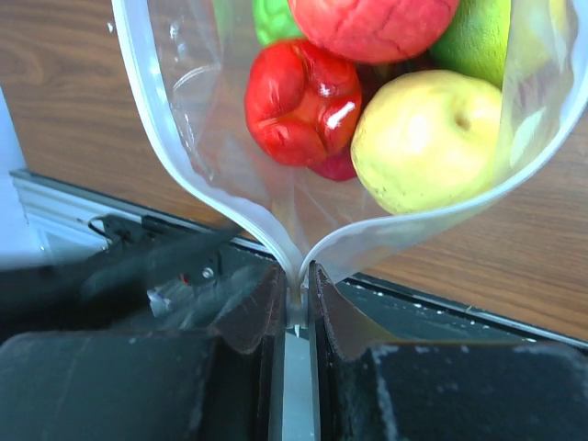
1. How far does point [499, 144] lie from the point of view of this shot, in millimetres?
162
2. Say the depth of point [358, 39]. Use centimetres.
14.9
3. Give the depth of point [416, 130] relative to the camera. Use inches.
6.2
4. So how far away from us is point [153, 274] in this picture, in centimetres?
16.5
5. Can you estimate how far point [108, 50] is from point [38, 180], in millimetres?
286
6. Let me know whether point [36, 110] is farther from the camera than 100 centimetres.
No.
